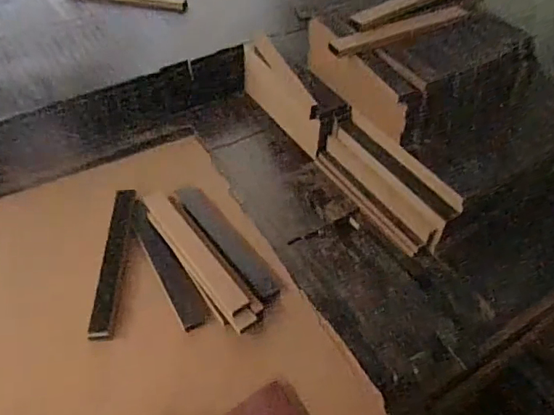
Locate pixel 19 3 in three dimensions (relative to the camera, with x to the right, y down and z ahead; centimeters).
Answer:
(-37.8, -29.9, 74.7)

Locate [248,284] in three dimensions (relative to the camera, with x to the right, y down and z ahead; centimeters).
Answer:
(-2.8, 7.6, 49.8)

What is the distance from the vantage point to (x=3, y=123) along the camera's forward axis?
1.872 feet

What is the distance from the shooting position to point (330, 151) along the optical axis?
615 mm

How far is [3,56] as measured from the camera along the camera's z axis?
65.4 centimetres

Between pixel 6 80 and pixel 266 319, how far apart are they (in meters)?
0.43

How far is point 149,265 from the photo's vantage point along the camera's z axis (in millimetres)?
511

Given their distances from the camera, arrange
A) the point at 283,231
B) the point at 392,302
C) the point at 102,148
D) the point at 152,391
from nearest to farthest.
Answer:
the point at 152,391 → the point at 392,302 → the point at 283,231 → the point at 102,148

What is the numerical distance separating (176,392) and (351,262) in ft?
0.72

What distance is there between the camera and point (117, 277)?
508 millimetres

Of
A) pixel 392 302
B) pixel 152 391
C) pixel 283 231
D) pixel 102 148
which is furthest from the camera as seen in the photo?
pixel 102 148

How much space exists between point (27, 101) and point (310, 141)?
0.33 m

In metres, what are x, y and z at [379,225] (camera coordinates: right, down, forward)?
(0.113, 0.020, 0.563)

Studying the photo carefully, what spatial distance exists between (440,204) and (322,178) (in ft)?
0.51

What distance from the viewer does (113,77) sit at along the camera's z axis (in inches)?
24.68

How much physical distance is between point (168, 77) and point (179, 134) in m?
0.07

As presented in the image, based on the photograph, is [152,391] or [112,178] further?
[112,178]

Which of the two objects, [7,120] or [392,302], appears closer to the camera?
[392,302]

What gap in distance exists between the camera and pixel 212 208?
57.3 cm

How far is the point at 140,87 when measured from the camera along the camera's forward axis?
63.8 centimetres

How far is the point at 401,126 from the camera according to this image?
529mm

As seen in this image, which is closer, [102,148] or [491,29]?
[491,29]

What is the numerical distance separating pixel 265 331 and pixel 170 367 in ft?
0.30
